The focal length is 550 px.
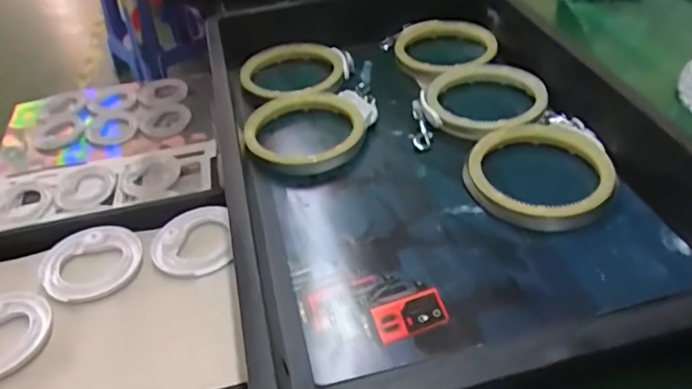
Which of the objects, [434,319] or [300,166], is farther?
[300,166]

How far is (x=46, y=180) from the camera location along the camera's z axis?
1.203 metres

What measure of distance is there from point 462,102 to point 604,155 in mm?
184

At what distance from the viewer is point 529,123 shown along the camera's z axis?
0.533m

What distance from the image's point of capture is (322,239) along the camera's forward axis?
0.474 meters

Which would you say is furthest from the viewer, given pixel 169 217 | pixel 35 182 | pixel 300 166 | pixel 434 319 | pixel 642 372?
pixel 35 182

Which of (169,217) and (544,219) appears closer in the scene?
(544,219)

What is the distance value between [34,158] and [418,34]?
107.6cm

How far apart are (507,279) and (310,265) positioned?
159mm

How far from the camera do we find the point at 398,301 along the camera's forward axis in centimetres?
41.7

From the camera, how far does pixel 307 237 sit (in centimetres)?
47.8

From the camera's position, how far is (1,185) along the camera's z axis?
1.231 metres

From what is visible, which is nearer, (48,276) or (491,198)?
(491,198)

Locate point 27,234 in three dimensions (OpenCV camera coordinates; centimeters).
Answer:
(-46.6, 5.9, 79.8)

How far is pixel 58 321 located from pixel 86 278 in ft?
0.211

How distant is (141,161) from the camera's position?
1.255 m

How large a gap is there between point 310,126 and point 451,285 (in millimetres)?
260

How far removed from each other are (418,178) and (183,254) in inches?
16.37

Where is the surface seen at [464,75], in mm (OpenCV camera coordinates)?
(137, -137, 628)

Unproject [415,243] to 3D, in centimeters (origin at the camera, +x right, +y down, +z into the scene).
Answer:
(5.8, 4.1, 45.8)

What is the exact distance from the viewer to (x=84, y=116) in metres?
1.415

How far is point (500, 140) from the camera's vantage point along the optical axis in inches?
20.79

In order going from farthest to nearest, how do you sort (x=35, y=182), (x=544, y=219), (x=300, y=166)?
(x=35, y=182)
(x=300, y=166)
(x=544, y=219)
